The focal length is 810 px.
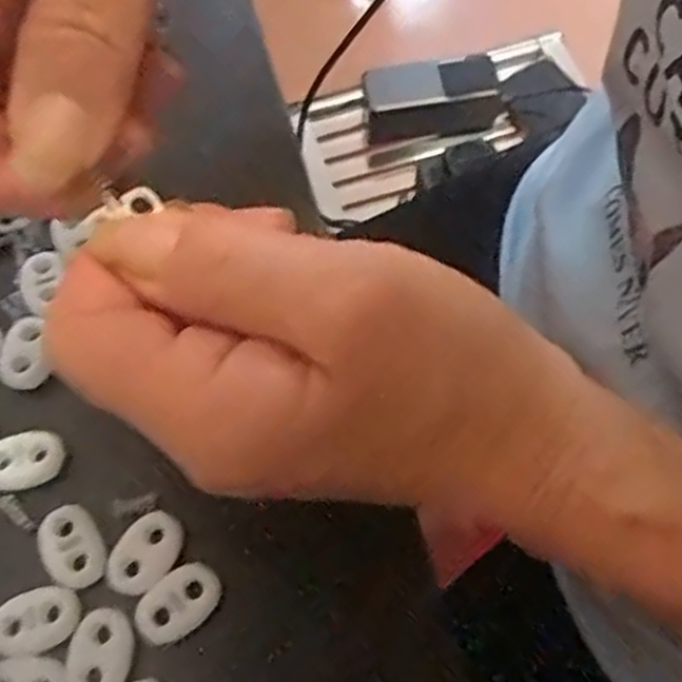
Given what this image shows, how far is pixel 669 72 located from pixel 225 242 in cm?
13.7

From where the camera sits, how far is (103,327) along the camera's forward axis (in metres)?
0.171

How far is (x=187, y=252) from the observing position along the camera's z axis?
0.170m

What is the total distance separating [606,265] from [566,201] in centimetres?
4.3

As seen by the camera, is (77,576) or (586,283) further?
(586,283)

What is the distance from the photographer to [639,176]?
271mm

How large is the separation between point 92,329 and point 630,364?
0.192 meters

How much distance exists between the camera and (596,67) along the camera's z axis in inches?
34.73

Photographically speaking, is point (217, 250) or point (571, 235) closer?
point (217, 250)

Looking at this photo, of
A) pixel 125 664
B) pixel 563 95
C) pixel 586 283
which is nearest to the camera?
pixel 125 664

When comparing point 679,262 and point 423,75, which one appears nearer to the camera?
point 679,262

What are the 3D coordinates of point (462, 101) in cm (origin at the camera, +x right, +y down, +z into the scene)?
(11.7, -23.1, 79.4)

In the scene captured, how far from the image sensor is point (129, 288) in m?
0.177

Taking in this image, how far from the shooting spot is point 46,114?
6.63 inches

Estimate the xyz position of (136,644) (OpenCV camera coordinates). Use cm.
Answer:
(-5.2, 7.7, 20.3)

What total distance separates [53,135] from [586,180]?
0.234 m

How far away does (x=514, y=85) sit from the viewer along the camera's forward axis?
0.815 m

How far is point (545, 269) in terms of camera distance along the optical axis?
338 millimetres

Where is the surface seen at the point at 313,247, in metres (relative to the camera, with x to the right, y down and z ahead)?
(-0.006, -0.019, 0.168)

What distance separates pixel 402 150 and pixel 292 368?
667mm

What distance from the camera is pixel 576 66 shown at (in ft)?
2.944

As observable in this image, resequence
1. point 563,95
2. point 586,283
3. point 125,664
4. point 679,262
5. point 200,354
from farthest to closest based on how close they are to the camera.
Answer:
point 563,95 > point 586,283 > point 679,262 > point 125,664 > point 200,354
